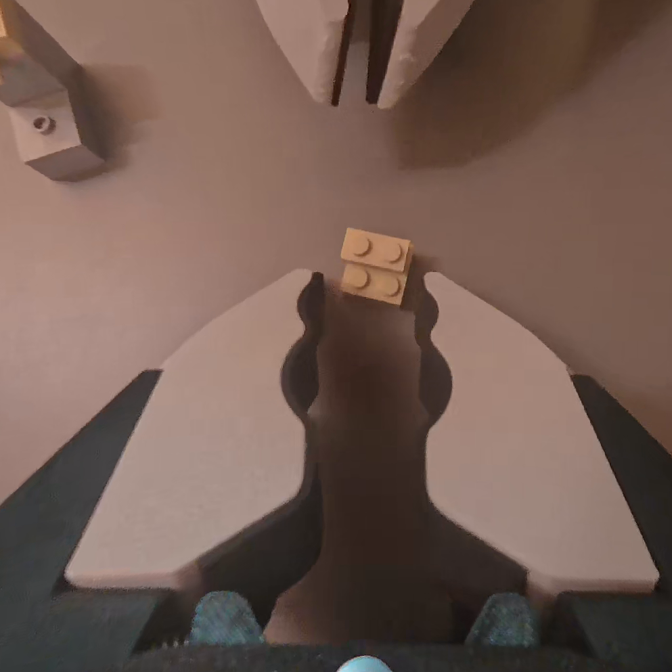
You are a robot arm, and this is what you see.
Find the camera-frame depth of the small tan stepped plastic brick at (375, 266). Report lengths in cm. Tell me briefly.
14.1 cm, roughly.
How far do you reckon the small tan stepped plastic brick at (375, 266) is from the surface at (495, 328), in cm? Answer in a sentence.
The distance is about 4.5 cm.
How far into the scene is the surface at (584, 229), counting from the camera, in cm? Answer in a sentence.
The camera is 14.4 cm from the surface at (584, 229).
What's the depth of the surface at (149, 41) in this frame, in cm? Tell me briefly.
Approximately 16.1 cm.
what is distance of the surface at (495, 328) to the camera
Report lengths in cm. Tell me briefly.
Maybe 10.4 cm.
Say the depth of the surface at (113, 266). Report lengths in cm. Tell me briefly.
About 15.6 cm from the camera.
